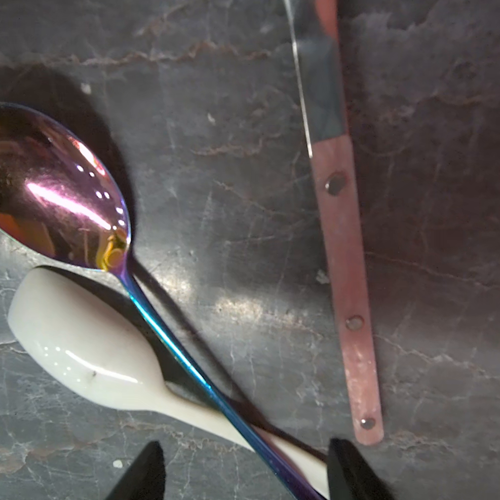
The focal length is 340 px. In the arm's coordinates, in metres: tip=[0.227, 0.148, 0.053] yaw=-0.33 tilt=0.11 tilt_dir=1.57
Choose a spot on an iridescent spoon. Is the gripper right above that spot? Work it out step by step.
Iridescent spoon: pixel (40, 197)
Going straight down, the gripper lands at: (253, 361)
Gap right in the picture ≈ -0.068 m
Gap up in the picture ≈ 0.063 m
Picture right, in the arm's axes = (cos(yaw), sin(yaw)) = (cos(-0.33), sin(-0.33)) = (0.946, -0.324)
Picture up, in the arm's axes = (-sin(yaw), cos(yaw)) = (0.324, 0.946)
Move = gap right × picture right + gap up × picture up = -0.068 × (0.946, -0.324) + 0.063 × (0.324, 0.946) = (-0.044, 0.082) m
Goal = tip + move = (0.227, 0.148) + (-0.044, 0.082) = (0.183, 0.230) m
Length of the move = √((-0.044)² + 0.082²) = 0.093 m
Lined up (within 0.02 m)? 0.093 ≥ 0.02, so no
